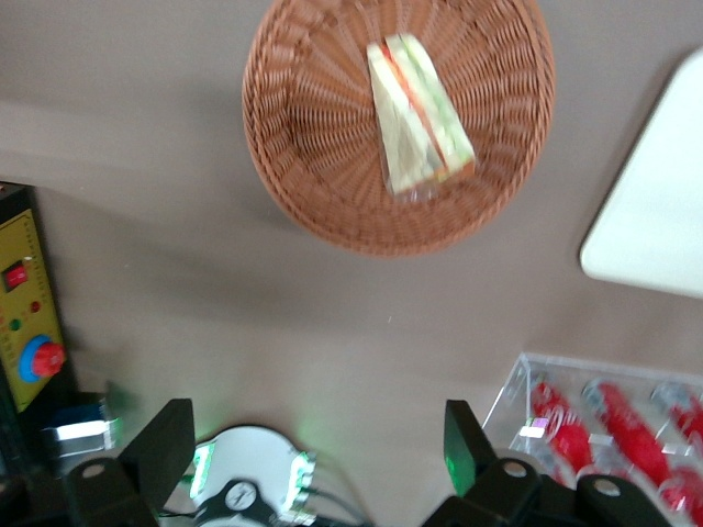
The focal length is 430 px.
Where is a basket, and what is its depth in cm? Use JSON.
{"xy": [305, 93], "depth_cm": 43.4}
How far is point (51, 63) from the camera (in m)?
0.421
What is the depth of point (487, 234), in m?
0.524
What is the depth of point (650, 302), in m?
0.579
